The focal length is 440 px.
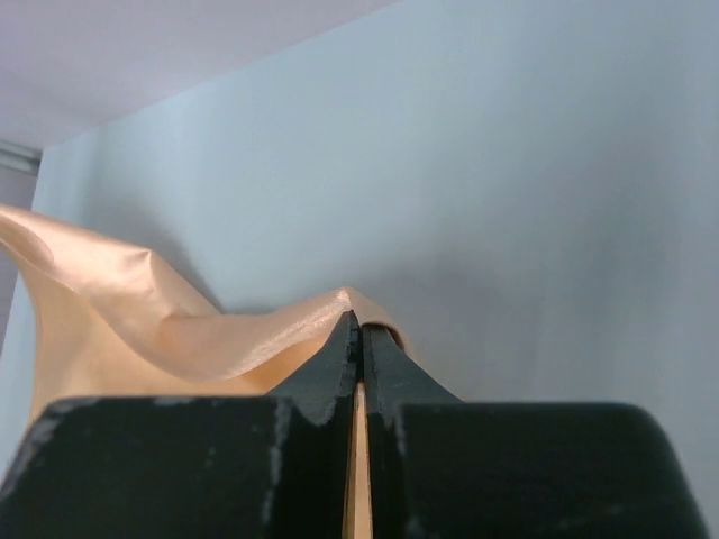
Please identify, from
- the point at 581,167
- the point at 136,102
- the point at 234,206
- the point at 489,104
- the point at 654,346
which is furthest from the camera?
the point at 136,102

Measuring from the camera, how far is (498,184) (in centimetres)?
19.1

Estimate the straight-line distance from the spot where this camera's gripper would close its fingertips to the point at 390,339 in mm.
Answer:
33

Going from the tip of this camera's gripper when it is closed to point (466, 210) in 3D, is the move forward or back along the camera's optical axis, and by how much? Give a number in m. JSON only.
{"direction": "forward", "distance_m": 0.049}

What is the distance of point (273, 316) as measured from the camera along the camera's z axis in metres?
0.250

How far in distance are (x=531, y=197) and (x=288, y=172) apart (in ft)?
0.523

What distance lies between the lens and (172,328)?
0.987 feet

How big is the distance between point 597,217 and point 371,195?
0.112 metres

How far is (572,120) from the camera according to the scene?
0.176 m

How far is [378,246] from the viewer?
226 millimetres

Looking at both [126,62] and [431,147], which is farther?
[126,62]

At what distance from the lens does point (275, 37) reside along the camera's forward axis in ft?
0.932

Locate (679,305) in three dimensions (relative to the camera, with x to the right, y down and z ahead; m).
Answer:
(0.104, 0.011, 0.143)

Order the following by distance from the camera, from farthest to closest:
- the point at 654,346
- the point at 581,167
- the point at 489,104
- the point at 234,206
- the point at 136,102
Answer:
the point at 136,102
the point at 234,206
the point at 489,104
the point at 581,167
the point at 654,346

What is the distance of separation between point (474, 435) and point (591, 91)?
0.184m

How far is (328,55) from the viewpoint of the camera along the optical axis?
10.99 inches

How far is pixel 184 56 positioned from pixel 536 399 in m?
0.323

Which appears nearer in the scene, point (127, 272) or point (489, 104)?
point (489, 104)

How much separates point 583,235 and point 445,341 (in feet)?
0.231

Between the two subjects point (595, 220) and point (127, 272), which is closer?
point (595, 220)

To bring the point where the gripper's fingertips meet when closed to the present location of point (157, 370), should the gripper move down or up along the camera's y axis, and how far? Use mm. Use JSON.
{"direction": "down", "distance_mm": 47}

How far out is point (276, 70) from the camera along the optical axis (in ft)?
1.014

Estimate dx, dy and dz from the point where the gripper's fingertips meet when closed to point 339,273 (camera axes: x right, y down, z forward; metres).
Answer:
(-0.012, -0.016, 0.089)

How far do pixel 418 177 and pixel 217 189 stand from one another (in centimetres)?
17.8

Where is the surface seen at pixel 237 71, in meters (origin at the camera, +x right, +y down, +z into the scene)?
(-0.098, -0.155, 0.336)

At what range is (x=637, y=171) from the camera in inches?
6.23

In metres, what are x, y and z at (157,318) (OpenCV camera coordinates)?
(-0.147, 0.032, 0.310)
